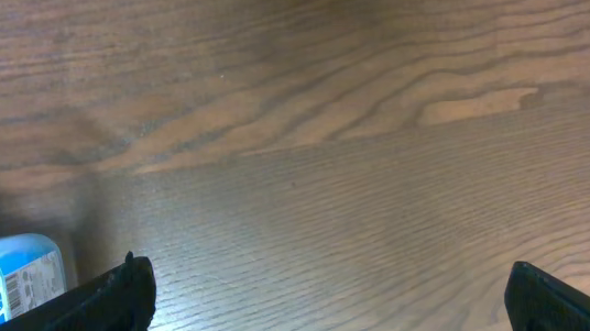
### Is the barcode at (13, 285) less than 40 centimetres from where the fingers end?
yes

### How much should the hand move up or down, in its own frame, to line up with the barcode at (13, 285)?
7.4 centimetres down

